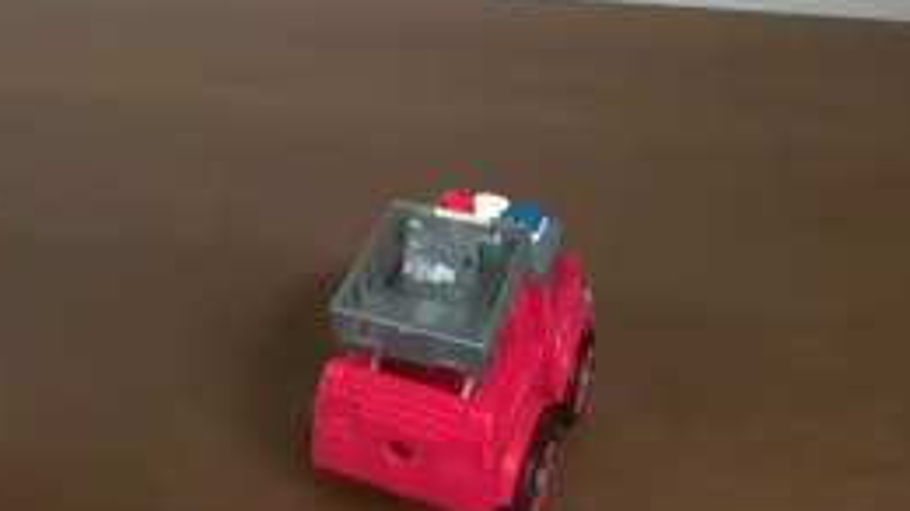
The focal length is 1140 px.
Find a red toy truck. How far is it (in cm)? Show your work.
Location: (453, 386)
Opposite edges: (403, 494), (515, 207)
Apparent span = sqrt((515 - 403)**2 + (494 - 207)**2) = 308 px
Physical span ~ 8.0 cm
Distance = focal length * physical span / apparent span = 1140 * 8.0 / 308 = 29.6 cm
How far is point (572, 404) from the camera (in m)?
0.33
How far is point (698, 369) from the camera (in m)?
0.36
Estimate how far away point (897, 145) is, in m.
0.48
